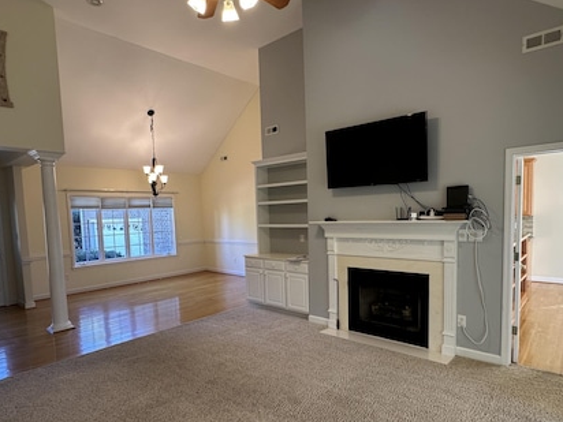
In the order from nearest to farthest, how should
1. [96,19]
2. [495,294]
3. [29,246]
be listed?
[495,294] < [96,19] < [29,246]

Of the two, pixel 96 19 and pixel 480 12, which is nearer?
pixel 480 12

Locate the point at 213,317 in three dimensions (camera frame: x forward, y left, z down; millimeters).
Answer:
(5323, 1037, 1650)

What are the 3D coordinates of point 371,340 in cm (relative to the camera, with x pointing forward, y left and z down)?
(410, -106, 155)

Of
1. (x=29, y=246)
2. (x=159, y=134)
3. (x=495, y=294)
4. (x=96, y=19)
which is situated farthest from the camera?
(x=159, y=134)

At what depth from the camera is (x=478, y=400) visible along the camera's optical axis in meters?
2.72

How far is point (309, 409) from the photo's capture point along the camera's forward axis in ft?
8.76

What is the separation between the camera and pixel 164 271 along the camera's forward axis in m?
9.19

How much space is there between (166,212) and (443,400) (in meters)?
8.11

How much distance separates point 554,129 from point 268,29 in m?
4.00

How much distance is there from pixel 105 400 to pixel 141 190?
659cm

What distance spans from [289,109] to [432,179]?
8.93 ft

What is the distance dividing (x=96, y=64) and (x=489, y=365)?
6735 millimetres

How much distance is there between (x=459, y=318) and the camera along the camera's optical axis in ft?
11.8

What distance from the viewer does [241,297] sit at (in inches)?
263

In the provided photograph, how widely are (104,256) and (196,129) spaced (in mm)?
3633

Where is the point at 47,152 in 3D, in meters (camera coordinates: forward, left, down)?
(4.69, 3.06, -0.74)

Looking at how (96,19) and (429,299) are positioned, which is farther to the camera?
(96,19)

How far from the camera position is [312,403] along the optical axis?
2746mm

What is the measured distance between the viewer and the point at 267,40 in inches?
230

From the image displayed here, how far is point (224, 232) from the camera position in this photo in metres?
9.52

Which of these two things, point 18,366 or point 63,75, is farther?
point 63,75

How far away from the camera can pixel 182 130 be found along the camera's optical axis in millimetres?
8077
